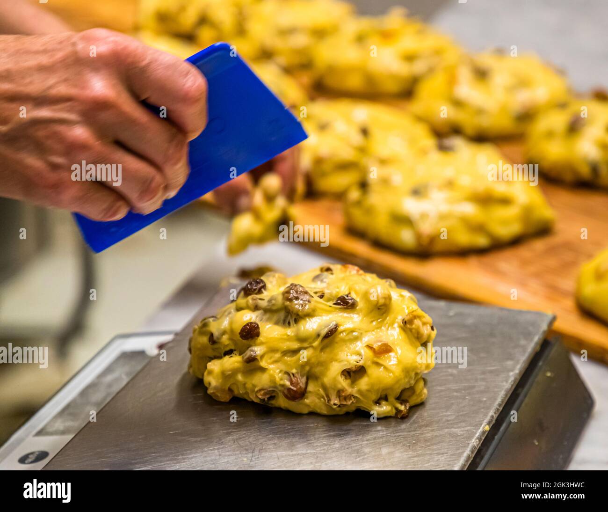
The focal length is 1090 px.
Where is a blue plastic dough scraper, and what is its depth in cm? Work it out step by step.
Pixel: (220, 141)
Endpoints: (99, 250), (267, 88)
Size in pixels = sqrt((267 - 99)**2 + (250 - 88)**2) = 233 px
Actual size ~ 11.8 cm
Distance from the camera = focal length * actual size / size in pixels = 1090 * 11.8 / 233 = 55.2 cm
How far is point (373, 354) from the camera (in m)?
0.553
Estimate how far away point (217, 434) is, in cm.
55.1
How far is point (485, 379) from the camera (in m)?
0.580
